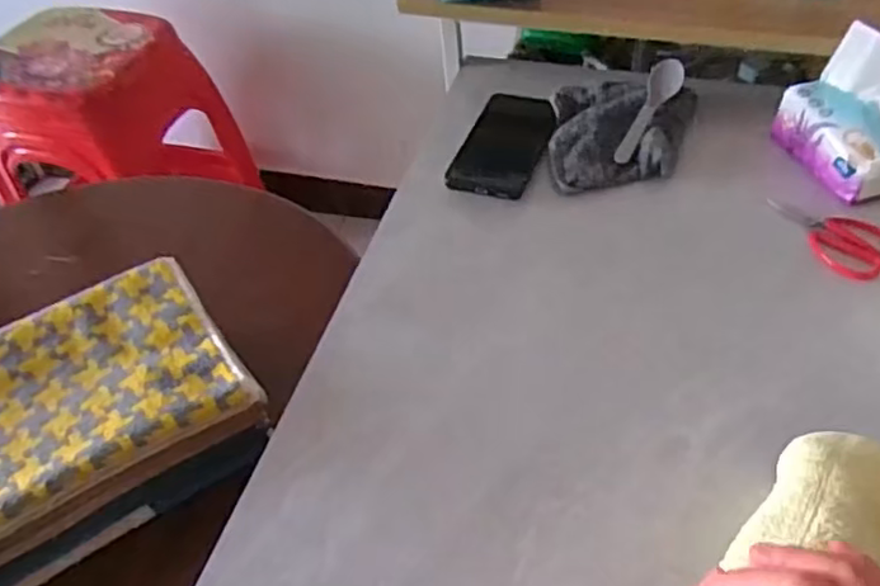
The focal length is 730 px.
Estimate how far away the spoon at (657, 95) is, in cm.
70.1
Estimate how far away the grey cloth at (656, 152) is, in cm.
71.1
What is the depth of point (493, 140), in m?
0.715
